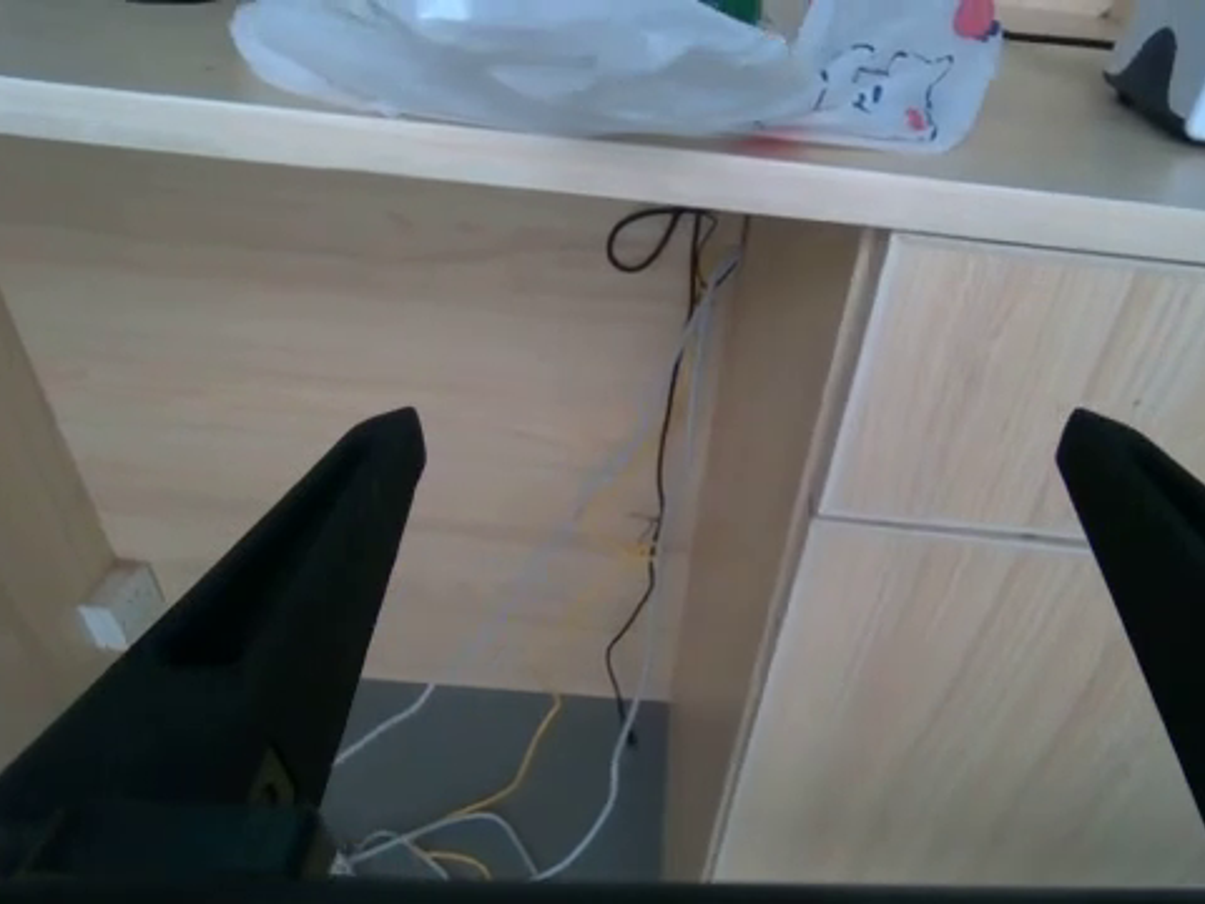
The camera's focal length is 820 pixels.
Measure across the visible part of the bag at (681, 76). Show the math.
Actual size ≈ 26.1 cm
Endpoints: (259, 76), (992, 76)
Apparent size = 992 - 259 = 733 px
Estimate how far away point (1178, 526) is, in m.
0.101
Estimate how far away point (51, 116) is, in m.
0.259
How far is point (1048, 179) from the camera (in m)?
0.277
